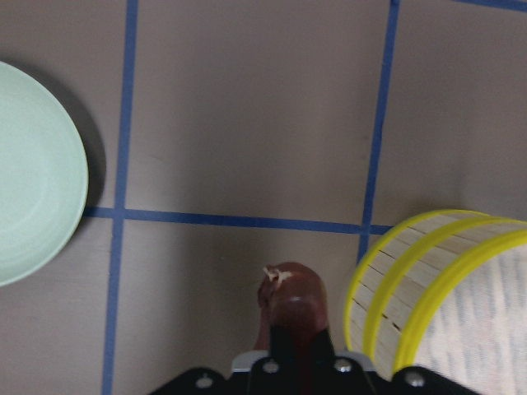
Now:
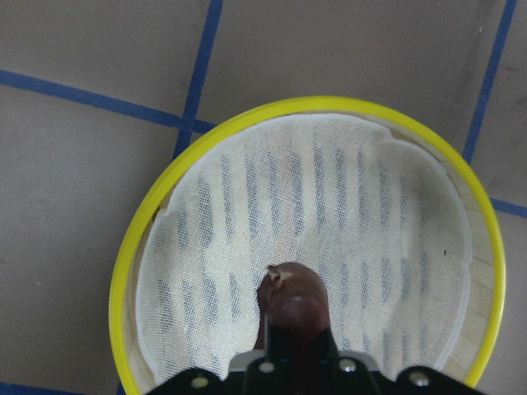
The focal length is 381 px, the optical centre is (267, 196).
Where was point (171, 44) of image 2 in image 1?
[348, 173]
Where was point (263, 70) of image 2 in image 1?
[416, 178]
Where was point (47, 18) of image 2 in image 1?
[259, 172]
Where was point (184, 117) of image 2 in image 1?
[362, 224]
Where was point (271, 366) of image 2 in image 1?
on the gripper
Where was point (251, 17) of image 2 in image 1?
[403, 140]
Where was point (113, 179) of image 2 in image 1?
hidden
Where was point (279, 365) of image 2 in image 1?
on the gripper
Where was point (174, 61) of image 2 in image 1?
[351, 185]
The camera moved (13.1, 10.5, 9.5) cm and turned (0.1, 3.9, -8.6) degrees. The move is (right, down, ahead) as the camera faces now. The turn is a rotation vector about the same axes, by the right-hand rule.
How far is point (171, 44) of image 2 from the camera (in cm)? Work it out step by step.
Same point in image 1: (348, 173)
Lens distortion: small
With the camera's turn undone = (348, 173) rotated by (-0.1, -3.9, 8.6) degrees = (324, 184)
Parallax in x = 324 - 171 = 153 px
Pixels from centre = 324 - 267 = 57 px
Depth = (focal length * move right - pixels from centre * move ahead) / parallax = (381 * 13.1 - 57 * 9.5) / 153 = (4991.1 - 541.5) / 153 = 4449.6 / 153 = 29.1 cm
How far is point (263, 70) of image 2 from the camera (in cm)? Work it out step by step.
Same point in image 1: (416, 178)
Lens distortion: small
With the camera's turn undone = (416, 178) rotated by (-0.1, -3.9, 8.6) degrees = (388, 199)
Parallax in y = 199 - 70 = 129 px
Pixels from centre = 199 - 196 = 3 px
Depth = (focal length * move down - pixels from centre * move ahead) / parallax = (381 * 10.5 - 3 * 9.5) / 129 = (4000.5 - 28.5) / 129 = 3972 / 129 = 30.8 cm
